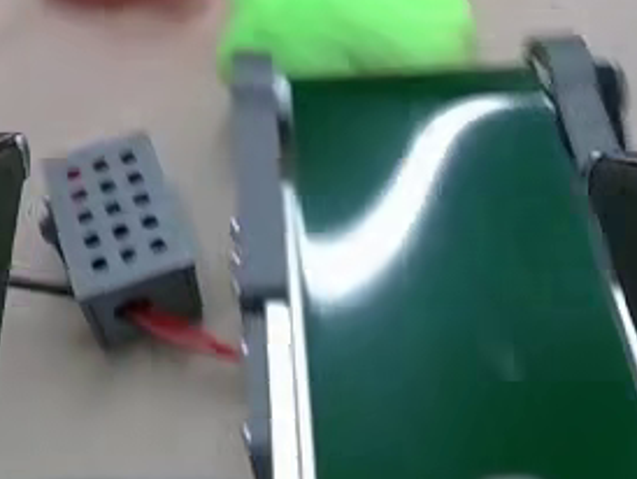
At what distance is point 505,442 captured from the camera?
0.755ft

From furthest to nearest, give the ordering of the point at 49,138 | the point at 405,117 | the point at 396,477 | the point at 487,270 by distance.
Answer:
the point at 49,138 → the point at 405,117 → the point at 487,270 → the point at 396,477

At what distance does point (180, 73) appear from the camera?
0.38m

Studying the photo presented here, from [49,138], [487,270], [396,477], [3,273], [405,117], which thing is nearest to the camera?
[3,273]

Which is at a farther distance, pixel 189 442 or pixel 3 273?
pixel 189 442

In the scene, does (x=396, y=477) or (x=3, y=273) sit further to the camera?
(x=396, y=477)

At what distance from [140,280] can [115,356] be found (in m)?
0.03

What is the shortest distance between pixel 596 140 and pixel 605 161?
0.618 feet

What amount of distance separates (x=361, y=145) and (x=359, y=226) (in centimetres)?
3.0

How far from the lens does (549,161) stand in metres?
0.28

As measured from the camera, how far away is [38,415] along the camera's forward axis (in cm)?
29.6

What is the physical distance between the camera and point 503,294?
253 millimetres

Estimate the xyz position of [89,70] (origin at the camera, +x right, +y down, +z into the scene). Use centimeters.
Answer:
(-9.7, -7.2, 38.1)

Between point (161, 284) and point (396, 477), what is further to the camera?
point (161, 284)

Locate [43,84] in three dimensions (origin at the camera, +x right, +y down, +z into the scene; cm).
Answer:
(-11.6, -6.5, 37.7)

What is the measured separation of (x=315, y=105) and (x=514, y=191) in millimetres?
66

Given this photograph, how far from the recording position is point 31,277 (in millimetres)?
321

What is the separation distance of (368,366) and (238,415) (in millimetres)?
74

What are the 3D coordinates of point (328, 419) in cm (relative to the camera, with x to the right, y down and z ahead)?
(0.2, 4.3, 23.2)

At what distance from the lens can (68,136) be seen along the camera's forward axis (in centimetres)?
36.1

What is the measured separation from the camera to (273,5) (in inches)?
13.26

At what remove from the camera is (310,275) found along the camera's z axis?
0.835 ft

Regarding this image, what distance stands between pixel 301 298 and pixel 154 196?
8.2 centimetres
